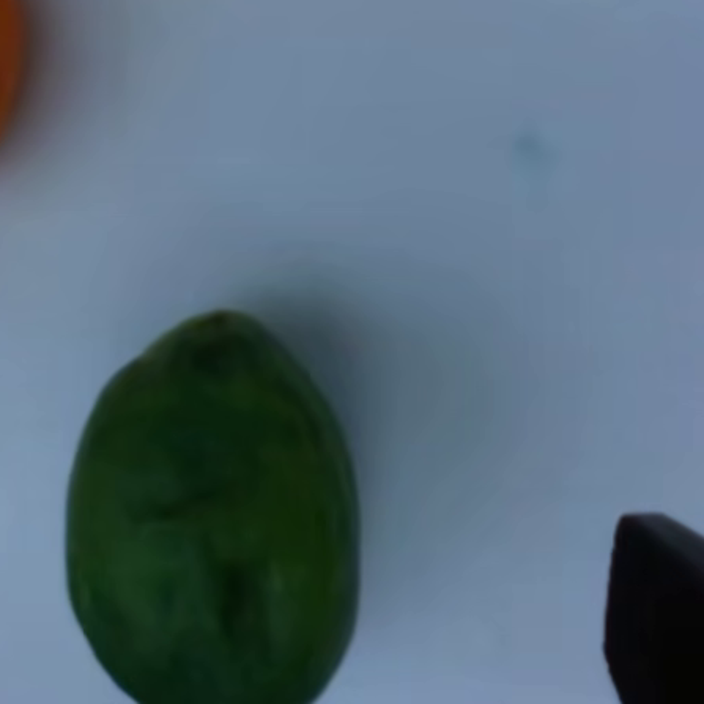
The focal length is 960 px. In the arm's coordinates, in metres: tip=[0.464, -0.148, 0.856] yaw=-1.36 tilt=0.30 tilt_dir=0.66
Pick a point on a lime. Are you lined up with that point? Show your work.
Lime: pixel (213, 509)
Going straight down, the gripper lands at: (258, 444)
Offset right in the picture ≈ -0.007 m
Offset up in the picture ≈ -0.011 m
Picture right, in the arm's axes = (cos(yaw), sin(yaw)) = (cos(-1.36), sin(-1.36)) = (0.209, -0.978)
Picture up, in the arm's axes = (-sin(yaw), cos(yaw)) = (0.978, 0.209)
Move = offset right × picture right + offset up × picture up = -0.007 × (0.209, -0.978) + (-0.011) × (0.978, 0.209) = (-0.012, 0.005) m
Target = tip + move = (0.464, -0.148) + (-0.012, 0.005) = (0.452, -0.143) m
Length of the move = √((-0.012)² + 0.005²) = 0.013 m
Lined up (within 0.02 m)? 0.013 < 0.02, so yes
